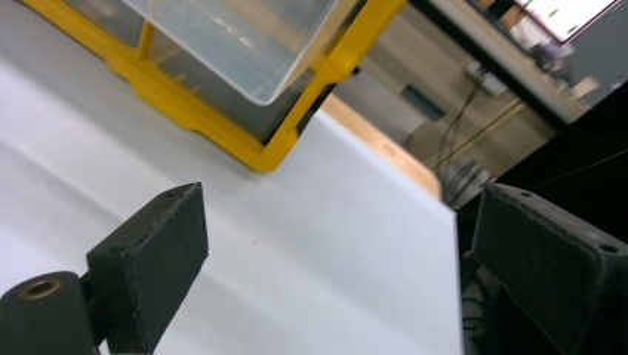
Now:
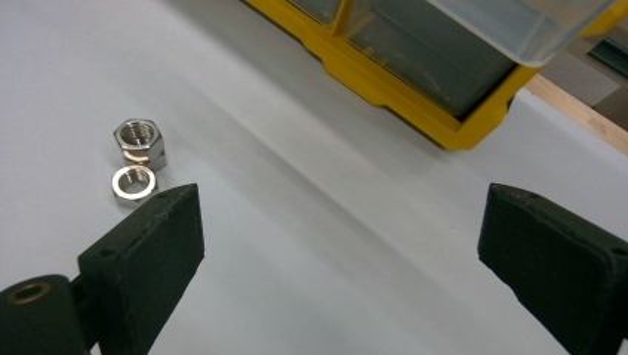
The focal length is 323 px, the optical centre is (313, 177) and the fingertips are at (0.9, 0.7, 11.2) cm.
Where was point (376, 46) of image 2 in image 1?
[190, 73]
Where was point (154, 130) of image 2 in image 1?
out of view
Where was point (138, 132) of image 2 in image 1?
out of view
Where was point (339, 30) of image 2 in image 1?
[146, 55]
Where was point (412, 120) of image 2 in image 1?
[223, 144]
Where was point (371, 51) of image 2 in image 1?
[182, 78]
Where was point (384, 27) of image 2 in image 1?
[193, 59]
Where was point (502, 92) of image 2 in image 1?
[288, 121]
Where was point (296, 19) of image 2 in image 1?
[98, 39]
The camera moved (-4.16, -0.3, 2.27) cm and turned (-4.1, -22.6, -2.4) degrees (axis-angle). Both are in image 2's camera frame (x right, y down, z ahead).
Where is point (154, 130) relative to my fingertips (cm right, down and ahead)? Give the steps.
In image 1: out of view, so can't triangulate
Estimated depth ~ 17.1 cm
Right of the camera = (x - centre x) * depth / focal length = (154 - 313) * 17.1 / 323 = -8.4 cm
Down from the camera = (y - centre y) * depth / focal length = (130 - 177) * 17.1 / 323 = -2.5 cm
From the fingertips = (right, down, depth) - fingertips = (-8.4, -2.5, 17.1) - (0.9, 0.7, 11.2) = (-9.3, -3.2, 5.9) cm
If I closed now, would that point be between the fingertips? no
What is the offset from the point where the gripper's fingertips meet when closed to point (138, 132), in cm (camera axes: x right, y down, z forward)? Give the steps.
In image 1: out of view, so can't triangulate
Estimated depth ~ 17.7 cm
Right of the camera = (x - centre x) * depth / focal length = (138 - 313) * 17.7 / 323 = -9.6 cm
Down from the camera = (y - centre y) * depth / focal length = (132 - 177) * 17.7 / 323 = -2.5 cm
From the fingertips = (right, down, depth) - fingertips = (-9.6, -2.5, 17.7) - (0.9, 0.7, 11.2) = (-10.5, -3.2, 6.5) cm
If I closed now, would that point be between the fingertips? no
